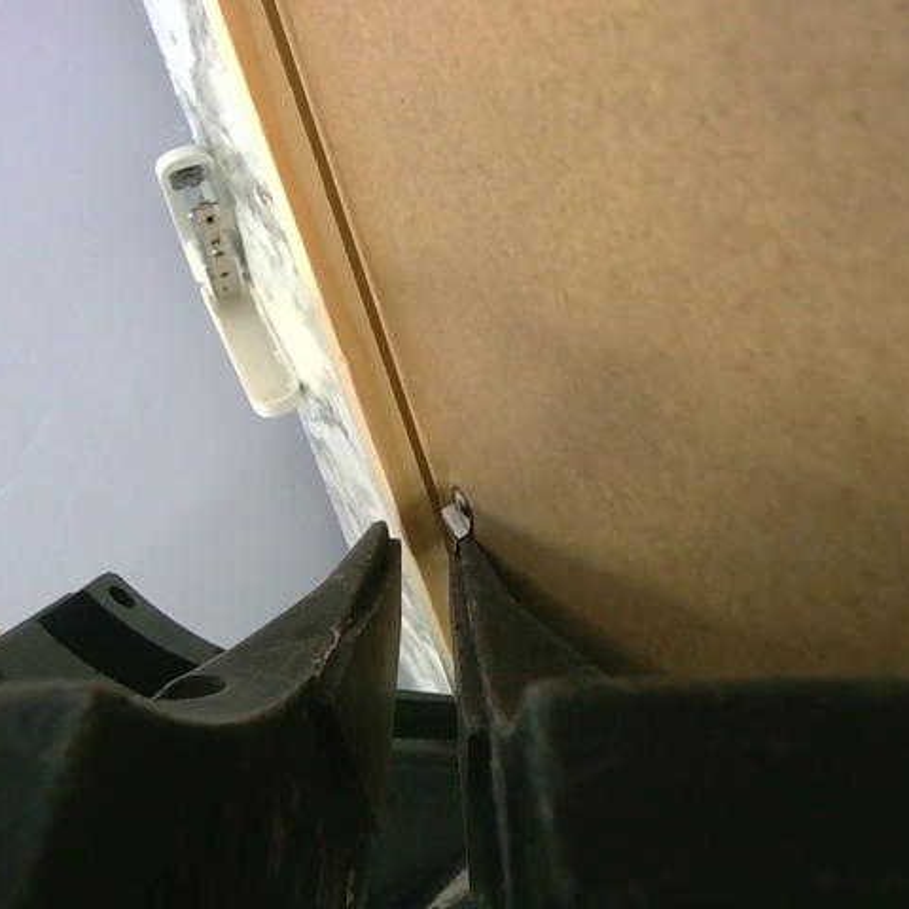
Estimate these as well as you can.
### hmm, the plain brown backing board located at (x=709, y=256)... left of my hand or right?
right

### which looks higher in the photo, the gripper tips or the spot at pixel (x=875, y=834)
the gripper tips

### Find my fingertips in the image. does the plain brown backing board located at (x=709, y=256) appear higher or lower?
higher

